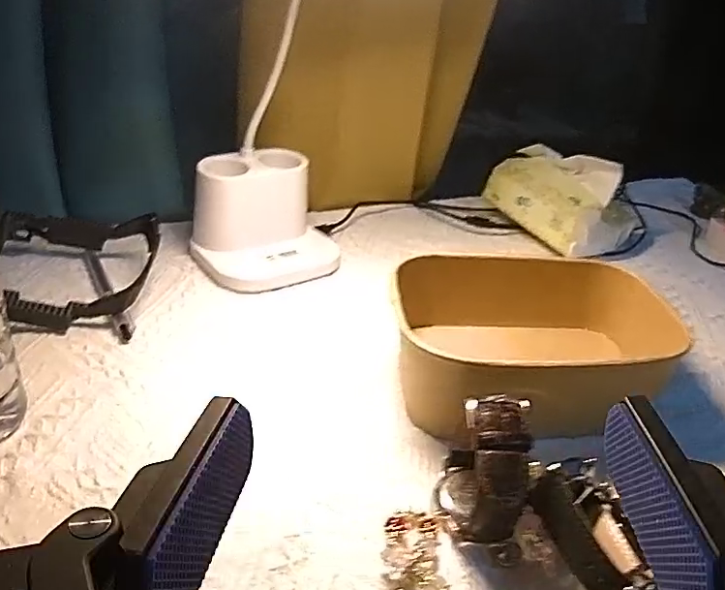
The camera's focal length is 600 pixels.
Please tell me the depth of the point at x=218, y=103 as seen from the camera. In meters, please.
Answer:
0.492 meters, roughly.
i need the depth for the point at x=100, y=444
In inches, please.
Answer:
The point at x=100, y=444 sits about 10.5 inches away.
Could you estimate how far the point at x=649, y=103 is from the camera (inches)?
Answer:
It's roughly 31.0 inches from the lens.
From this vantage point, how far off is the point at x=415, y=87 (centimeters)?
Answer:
Looks like 50.7 centimeters.
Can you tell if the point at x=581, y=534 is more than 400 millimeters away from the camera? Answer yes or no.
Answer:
no
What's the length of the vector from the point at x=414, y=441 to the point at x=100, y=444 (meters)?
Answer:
I'd say 0.158 meters.
